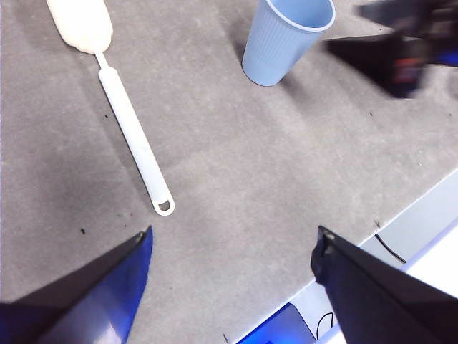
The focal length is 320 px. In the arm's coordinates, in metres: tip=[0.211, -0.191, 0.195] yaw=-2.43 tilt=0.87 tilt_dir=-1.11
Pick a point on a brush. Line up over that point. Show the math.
Brush: at (132, 140)
Where the gripper would land: (176, 295)
Gap right in the picture ≈ -0.058 m
Gap up in the picture ≈ 0.141 m
Picture right, in the arm's axes = (cos(yaw), sin(yaw)) = (cos(-2.43), sin(-2.43)) = (-0.757, -0.653)
Picture up, in the arm's axes = (-sin(yaw), cos(yaw)) = (0.653, -0.757)
Move = gap right × picture right + gap up × picture up = -0.058 × (-0.757, -0.653) + 0.141 × (0.653, -0.757) = (0.136, -0.069) m
Goal = tip + move = (0.211, -0.191) + (0.136, -0.069) = (0.347, -0.260) m
Distance to move = √(0.136² + (-0.069)²) = 0.153 m
Lined up to begin with (within 0.02 m)? 0.153 ≥ 0.02, so no
